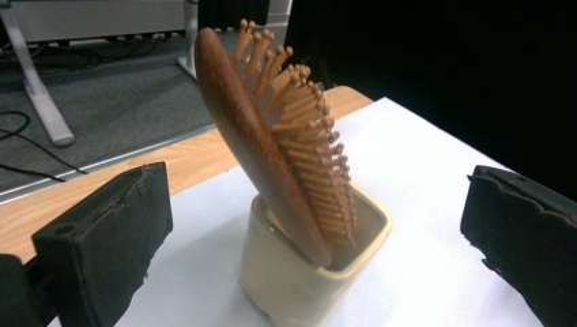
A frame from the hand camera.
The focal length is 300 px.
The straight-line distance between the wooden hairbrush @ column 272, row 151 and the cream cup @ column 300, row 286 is 0.122 meters.
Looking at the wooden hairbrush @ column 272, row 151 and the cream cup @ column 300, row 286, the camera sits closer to the wooden hairbrush.
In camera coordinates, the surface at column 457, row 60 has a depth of 1.047 meters.
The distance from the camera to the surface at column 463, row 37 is 1.012 meters.
